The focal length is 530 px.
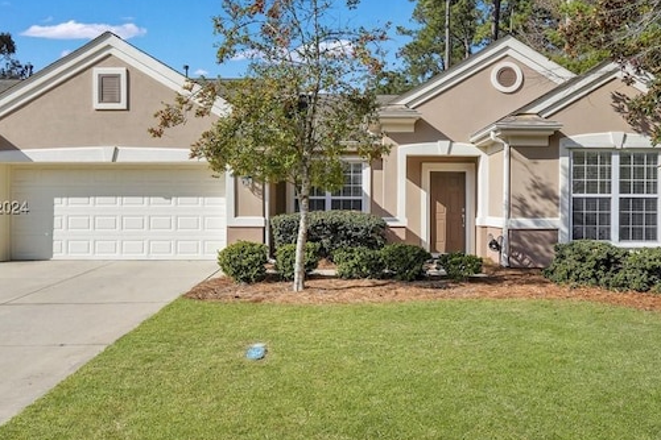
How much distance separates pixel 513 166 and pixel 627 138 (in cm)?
249

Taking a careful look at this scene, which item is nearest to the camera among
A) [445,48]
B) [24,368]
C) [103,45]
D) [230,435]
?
[230,435]

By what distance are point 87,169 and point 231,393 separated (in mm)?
10359

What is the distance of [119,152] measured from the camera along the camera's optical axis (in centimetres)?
1305

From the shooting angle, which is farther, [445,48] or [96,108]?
[445,48]

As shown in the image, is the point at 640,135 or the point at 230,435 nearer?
the point at 230,435

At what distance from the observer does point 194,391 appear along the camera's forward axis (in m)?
5.01

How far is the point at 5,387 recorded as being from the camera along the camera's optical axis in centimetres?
530

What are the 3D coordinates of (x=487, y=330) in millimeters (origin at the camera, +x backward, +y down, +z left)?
(-6964, 1448, -2066)

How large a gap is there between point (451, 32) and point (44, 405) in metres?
32.0

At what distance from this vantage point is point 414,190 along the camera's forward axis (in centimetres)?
1387

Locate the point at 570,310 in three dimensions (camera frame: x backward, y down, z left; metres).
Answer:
(-8.06, 1.38, -3.68)

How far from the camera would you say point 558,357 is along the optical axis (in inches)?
230

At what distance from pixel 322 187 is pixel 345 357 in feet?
14.2

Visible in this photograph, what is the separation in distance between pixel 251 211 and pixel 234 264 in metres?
3.11

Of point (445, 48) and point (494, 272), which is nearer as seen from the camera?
point (494, 272)

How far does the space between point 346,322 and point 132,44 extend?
9.31 m

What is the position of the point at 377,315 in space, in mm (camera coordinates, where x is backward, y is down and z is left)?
(-7788, 1396, -697)

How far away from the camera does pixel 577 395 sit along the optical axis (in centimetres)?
478

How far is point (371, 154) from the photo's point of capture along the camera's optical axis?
9.35m

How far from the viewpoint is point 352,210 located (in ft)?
45.5

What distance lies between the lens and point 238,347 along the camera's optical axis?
6.36 m

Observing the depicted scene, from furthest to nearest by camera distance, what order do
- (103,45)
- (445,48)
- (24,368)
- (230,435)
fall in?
(445,48) → (103,45) → (24,368) → (230,435)
